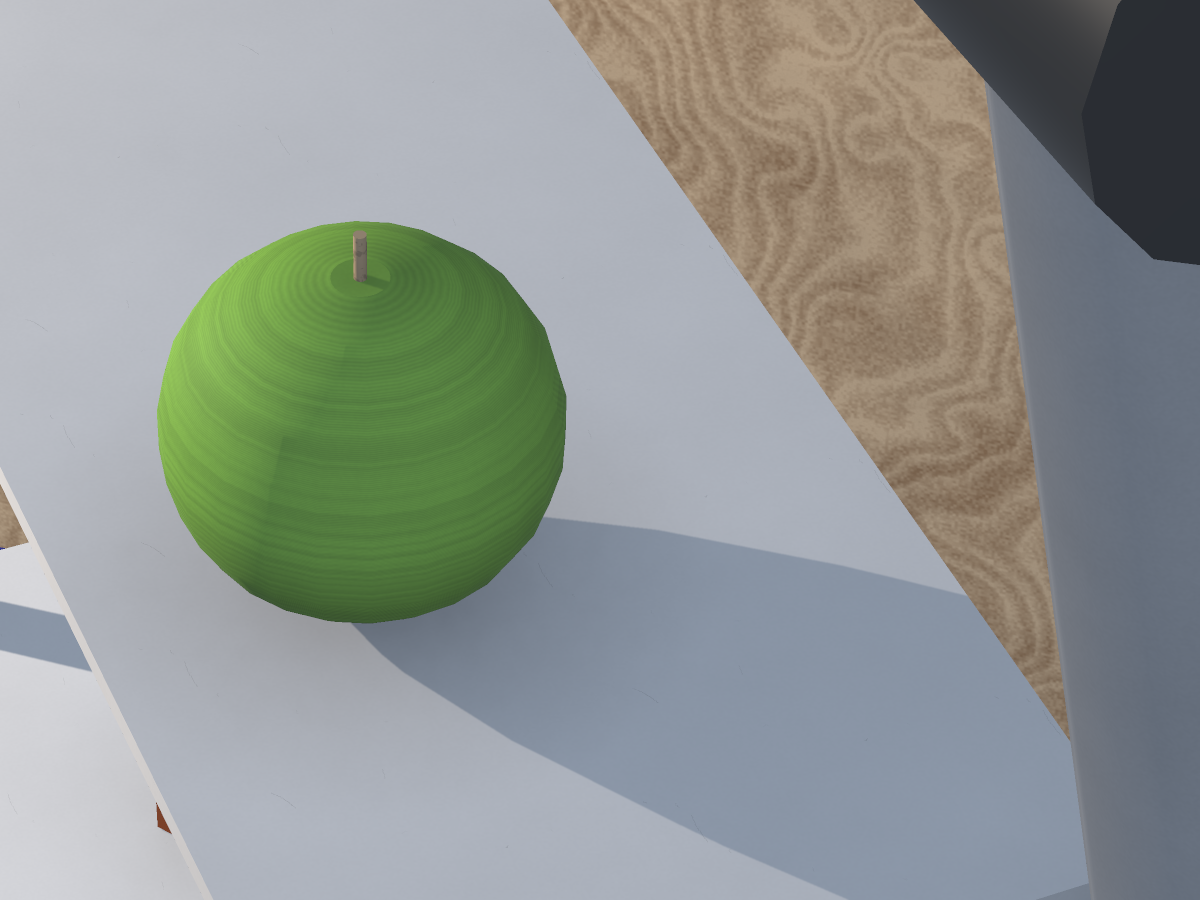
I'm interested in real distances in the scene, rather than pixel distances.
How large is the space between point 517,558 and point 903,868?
10.7 cm

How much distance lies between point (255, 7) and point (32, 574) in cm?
18.7

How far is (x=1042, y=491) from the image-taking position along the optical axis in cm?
66.9

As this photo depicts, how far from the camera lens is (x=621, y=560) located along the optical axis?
2.894 feet

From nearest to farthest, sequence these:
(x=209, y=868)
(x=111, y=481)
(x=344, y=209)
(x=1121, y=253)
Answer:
(x=1121, y=253) → (x=209, y=868) → (x=111, y=481) → (x=344, y=209)

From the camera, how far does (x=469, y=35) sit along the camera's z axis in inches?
39.68

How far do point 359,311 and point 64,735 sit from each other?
0.29 metres

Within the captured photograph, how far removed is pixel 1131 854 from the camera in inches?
27.91

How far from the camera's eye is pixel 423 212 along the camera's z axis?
0.96 m

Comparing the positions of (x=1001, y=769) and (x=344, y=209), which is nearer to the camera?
(x=1001, y=769)

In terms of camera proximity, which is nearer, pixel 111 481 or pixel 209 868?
pixel 209 868

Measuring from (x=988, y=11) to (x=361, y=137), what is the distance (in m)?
0.42

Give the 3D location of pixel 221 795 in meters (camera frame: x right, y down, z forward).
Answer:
(-0.070, 0.064, 0.833)

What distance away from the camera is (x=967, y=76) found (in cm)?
158.8

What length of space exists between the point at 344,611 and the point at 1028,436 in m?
0.87

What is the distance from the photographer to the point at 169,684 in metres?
0.85

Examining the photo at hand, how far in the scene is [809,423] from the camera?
2.997 feet

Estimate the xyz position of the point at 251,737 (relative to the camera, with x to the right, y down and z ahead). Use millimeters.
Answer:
(-65, 54, 844)

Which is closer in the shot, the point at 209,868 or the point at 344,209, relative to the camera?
the point at 209,868

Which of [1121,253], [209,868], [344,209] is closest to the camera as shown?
[1121,253]

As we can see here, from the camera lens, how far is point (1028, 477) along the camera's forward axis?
1700 millimetres

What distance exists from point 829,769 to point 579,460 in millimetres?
97

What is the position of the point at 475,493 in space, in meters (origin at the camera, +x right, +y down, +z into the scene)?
(-0.023, 0.008, 0.828)
